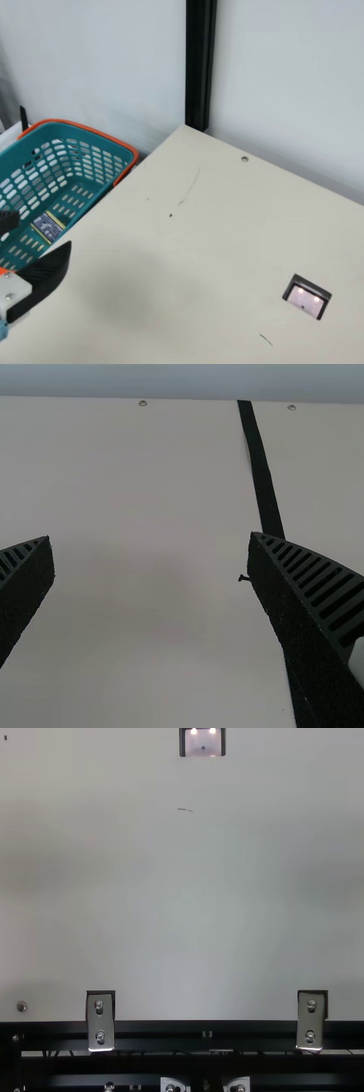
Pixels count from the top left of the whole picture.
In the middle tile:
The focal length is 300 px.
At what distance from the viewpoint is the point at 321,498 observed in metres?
0.385

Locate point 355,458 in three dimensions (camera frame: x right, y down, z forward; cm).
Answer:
(24.9, -12.6, 43.6)

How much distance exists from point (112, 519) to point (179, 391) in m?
0.330

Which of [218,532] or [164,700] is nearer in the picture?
[164,700]

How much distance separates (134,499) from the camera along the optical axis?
37.4cm

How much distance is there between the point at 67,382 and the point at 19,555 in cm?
55.3

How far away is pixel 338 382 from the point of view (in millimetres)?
538

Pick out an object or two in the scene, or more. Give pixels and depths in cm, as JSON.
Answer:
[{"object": "black strip", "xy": [263, 478], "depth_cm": 40.3}]

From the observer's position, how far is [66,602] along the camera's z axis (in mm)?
289

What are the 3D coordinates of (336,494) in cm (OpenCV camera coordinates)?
(19.8, -6.6, 39.0)

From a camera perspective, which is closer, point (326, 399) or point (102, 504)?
point (102, 504)

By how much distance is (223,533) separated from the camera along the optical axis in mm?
345

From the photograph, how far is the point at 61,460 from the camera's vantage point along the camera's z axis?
416mm

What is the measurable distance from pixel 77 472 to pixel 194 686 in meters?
0.307

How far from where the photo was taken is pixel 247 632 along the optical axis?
0.277m

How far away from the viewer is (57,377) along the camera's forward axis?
20.80 inches

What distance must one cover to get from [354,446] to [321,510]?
0.518ft

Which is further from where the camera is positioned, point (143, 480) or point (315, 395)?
point (315, 395)
